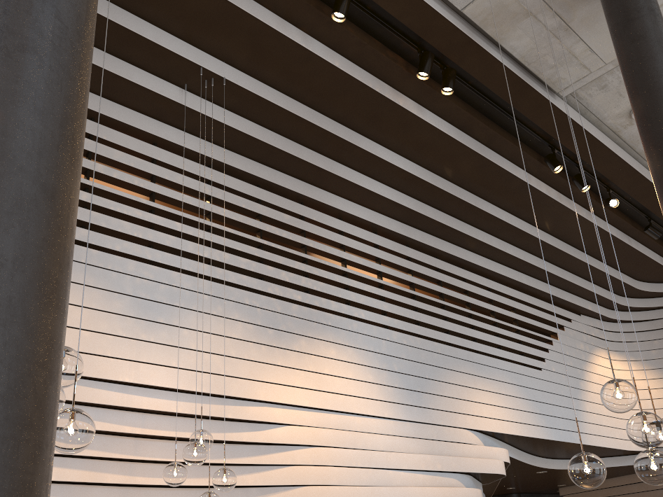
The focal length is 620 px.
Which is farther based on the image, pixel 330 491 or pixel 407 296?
pixel 407 296

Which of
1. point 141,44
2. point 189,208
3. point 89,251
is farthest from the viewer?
point 189,208

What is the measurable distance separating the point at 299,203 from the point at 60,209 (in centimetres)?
606

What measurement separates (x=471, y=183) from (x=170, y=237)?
405cm

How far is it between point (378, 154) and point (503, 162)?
1718 mm

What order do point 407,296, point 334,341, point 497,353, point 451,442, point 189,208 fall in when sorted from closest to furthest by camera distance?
point 189,208, point 334,341, point 451,442, point 407,296, point 497,353

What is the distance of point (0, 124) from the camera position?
88 cm

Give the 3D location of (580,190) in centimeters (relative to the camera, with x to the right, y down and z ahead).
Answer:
(321, -74, 815)

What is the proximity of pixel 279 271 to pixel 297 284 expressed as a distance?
0.24 meters

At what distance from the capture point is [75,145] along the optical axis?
1.03 metres

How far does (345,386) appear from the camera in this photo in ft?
20.4

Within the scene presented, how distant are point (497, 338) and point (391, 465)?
10.3 feet

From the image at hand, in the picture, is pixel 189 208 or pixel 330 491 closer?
pixel 330 491

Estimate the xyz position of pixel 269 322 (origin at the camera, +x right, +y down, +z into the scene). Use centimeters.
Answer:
(-59, 70, 584)

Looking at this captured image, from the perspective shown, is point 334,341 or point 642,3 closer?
point 642,3

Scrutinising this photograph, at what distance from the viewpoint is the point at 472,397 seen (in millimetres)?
7663

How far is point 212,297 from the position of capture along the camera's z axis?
5.49m

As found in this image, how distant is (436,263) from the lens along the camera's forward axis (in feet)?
27.3

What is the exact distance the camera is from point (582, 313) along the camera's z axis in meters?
10.9

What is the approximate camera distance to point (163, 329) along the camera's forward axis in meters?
5.02

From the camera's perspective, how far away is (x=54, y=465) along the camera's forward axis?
424 centimetres

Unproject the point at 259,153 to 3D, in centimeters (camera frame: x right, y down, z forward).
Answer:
(-74, -96, 643)

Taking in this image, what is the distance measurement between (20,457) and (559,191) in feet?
28.2
